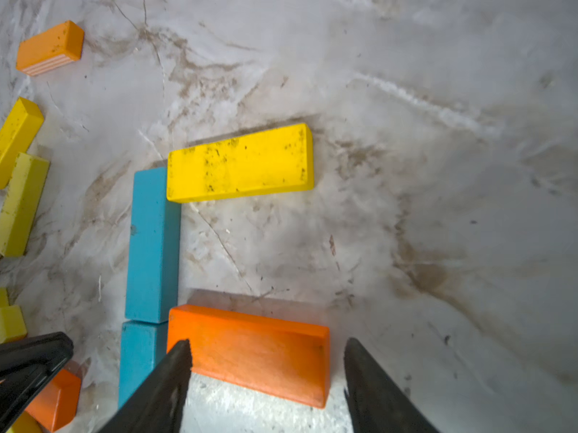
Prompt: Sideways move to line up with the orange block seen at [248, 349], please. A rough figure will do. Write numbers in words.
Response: one centimetre to the left

